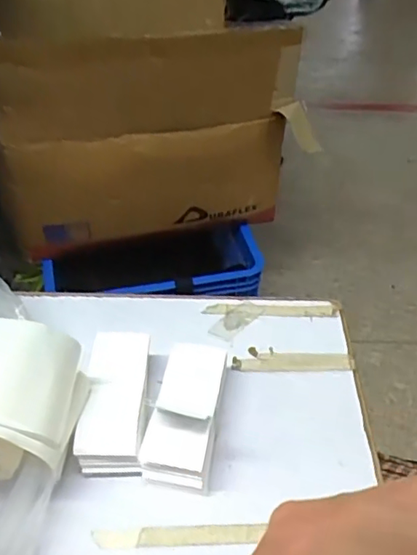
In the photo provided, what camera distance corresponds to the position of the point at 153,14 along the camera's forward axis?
118.8 centimetres

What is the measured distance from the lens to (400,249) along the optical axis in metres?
1.570

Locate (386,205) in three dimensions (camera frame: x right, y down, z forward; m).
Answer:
(0.540, -0.219, 1.709)

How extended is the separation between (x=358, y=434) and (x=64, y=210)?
79.9 cm

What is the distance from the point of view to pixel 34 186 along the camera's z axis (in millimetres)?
972

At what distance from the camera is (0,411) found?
0.249 metres

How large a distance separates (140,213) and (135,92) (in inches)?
8.40

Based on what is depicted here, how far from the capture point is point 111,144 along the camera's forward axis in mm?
966

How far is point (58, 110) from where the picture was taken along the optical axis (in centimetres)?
90.5

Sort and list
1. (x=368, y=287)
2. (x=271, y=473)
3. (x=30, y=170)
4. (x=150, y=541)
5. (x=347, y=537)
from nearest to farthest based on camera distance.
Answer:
(x=347, y=537) → (x=150, y=541) → (x=271, y=473) → (x=30, y=170) → (x=368, y=287)

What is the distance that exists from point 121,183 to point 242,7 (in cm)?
57.7

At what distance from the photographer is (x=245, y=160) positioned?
3.428 feet

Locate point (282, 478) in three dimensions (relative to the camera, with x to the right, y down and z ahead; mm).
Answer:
(39, 106, 298)

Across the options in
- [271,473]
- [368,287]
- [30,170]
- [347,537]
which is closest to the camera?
[347,537]

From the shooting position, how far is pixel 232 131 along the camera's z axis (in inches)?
38.80

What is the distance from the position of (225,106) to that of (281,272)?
55.0 centimetres

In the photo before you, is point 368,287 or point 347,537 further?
point 368,287

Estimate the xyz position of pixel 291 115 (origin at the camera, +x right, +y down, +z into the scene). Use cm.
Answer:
(14.6, -28.4, 100.0)

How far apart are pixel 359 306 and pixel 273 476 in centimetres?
116.7

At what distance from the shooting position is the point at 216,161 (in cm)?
102.6

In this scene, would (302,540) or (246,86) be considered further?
(246,86)

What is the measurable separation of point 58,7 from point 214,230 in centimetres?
54.3

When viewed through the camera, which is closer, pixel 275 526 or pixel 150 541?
pixel 275 526
